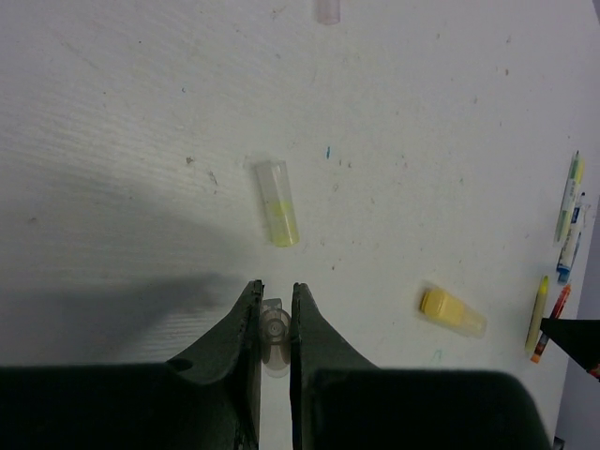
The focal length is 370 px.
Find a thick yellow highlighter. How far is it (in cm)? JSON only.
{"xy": [442, 308], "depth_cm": 26.6}
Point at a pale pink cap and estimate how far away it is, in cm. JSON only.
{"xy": [325, 18], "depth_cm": 18.0}
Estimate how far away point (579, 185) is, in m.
0.55
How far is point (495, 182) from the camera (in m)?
0.35
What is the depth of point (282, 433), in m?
0.20
